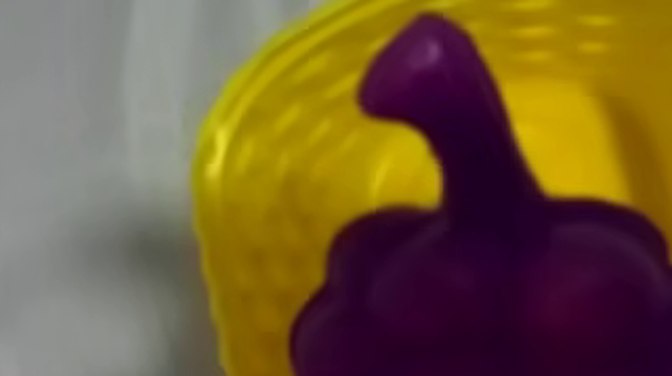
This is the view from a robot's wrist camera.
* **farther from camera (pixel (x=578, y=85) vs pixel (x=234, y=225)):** Pixel (x=578, y=85)
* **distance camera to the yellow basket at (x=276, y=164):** 0.29 m
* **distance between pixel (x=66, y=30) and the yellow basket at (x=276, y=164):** 0.20 m
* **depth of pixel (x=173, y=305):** 0.38 m
